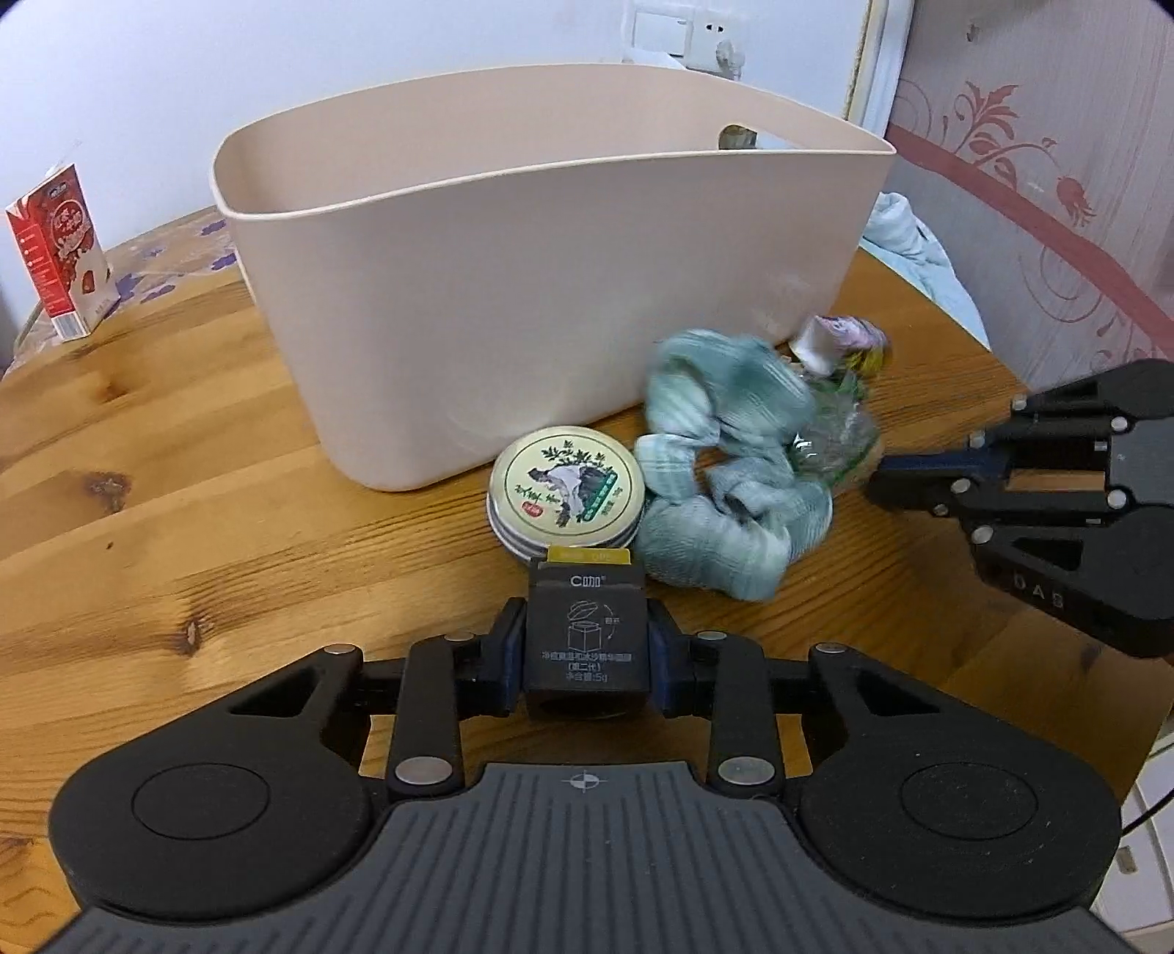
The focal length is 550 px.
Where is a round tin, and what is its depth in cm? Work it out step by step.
Location: (564, 494)
Edges: (486, 503), (641, 477)
Size in pixels = sqrt((641 - 486)^2 + (503 - 477)^2) = 157 px
Physical size ≈ 5.3 cm
Depth = focal length * physical size / size in pixels = 550 * 5.3 / 157 = 18.6 cm
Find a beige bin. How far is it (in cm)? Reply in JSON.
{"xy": [542, 243], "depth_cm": 13.4}
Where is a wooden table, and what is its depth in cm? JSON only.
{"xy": [183, 529], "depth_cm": 18.3}
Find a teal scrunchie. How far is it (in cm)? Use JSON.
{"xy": [723, 478], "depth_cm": 18.2}
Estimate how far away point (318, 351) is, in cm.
13.5
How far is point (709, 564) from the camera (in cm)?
16.7
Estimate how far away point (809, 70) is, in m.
0.564
